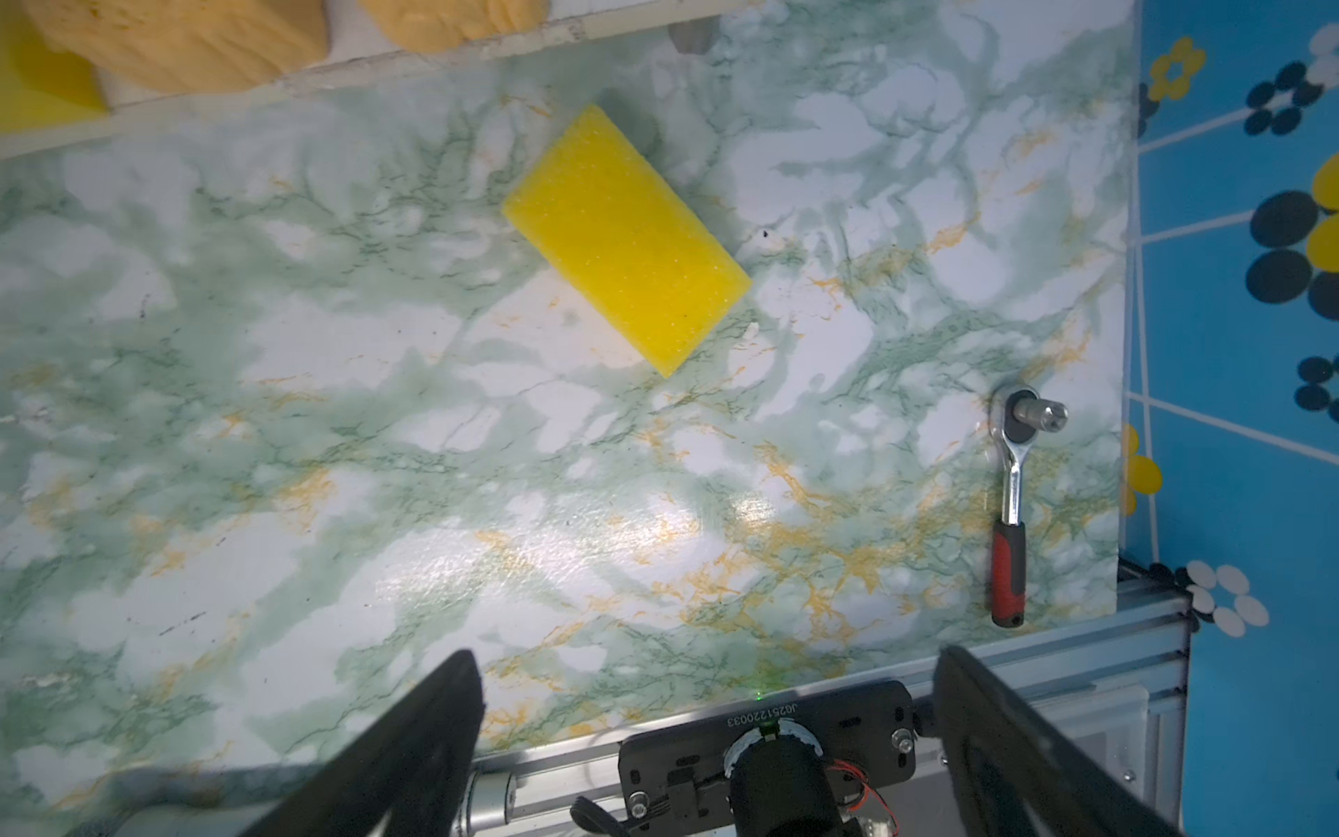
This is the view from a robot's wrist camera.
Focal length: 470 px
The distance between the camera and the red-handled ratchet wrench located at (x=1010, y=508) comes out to two hundred ninety-nine millimetres.
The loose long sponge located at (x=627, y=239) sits two hundred thirty-six millimetres from the camera.
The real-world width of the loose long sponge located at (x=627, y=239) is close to sixty-seven millimetres.
